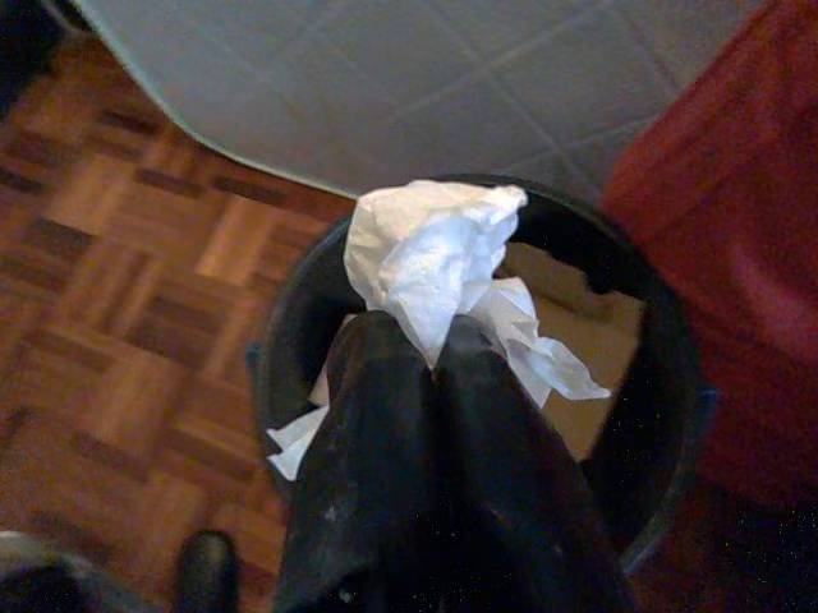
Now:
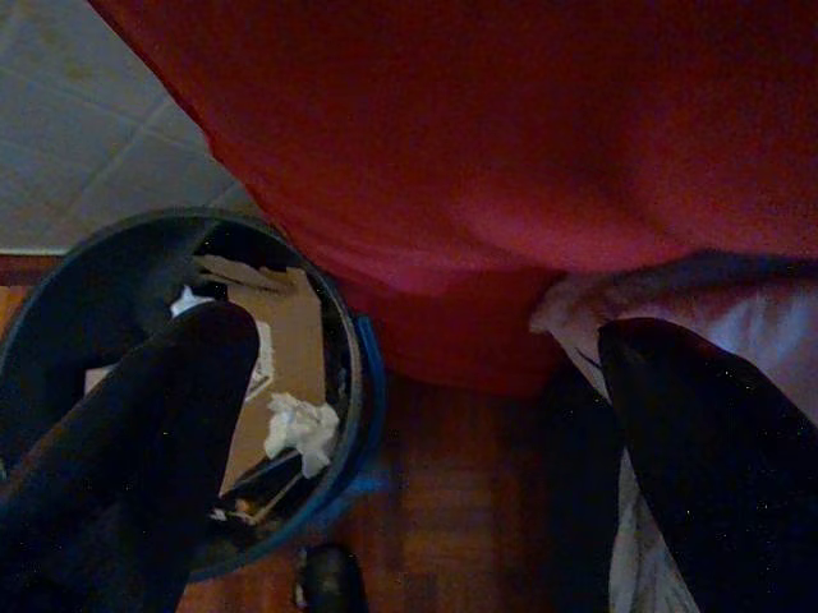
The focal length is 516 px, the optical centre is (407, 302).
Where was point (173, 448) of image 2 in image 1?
on the gripper
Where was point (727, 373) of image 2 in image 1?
on the gripper
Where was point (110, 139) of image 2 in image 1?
[439, 71]
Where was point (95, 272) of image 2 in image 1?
hidden
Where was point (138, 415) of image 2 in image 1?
on the gripper
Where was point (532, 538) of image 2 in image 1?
out of view
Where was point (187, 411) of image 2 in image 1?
on the gripper
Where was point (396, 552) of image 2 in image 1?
out of view
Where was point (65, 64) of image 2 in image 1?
out of view
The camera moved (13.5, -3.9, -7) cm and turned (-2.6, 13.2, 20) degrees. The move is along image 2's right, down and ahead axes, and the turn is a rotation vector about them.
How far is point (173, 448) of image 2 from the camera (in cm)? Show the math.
Same point in image 1: it moves with the camera, so can't triangulate
Depth ≈ 6.7 cm
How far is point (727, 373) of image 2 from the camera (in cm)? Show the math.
Same point in image 1: it moves with the camera, so can't triangulate
Depth ≈ 7.4 cm
